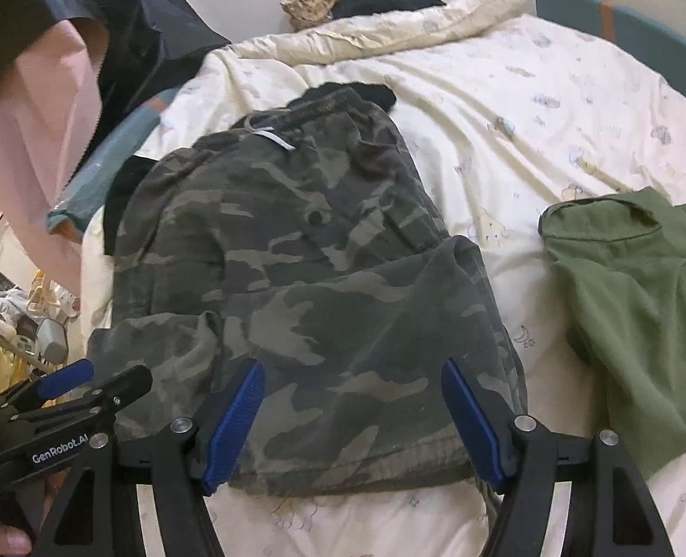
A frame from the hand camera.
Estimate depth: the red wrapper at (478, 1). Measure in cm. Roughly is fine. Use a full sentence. I don't see any red wrapper in this image.
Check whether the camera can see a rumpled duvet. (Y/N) Y
